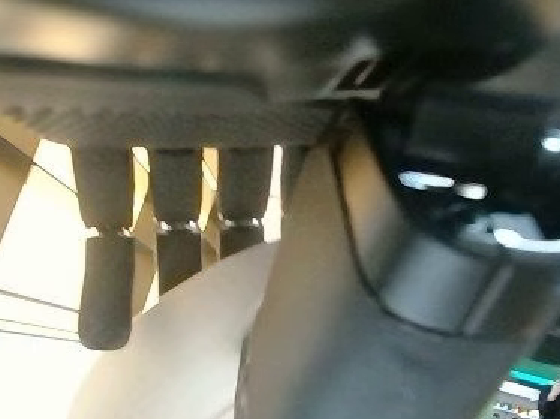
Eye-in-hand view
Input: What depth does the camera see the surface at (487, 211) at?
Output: 6.1 centimeters
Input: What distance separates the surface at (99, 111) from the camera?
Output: 6.6 centimeters
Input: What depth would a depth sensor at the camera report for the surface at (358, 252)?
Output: 6.4 centimeters
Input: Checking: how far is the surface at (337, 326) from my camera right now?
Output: 7.1 centimeters
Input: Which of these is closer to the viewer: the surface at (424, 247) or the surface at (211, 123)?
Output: the surface at (424, 247)
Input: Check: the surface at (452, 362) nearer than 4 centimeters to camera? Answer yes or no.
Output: no
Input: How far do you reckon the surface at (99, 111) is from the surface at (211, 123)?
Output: 2.1 centimeters
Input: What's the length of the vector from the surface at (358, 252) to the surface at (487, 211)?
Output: 1.6 centimeters
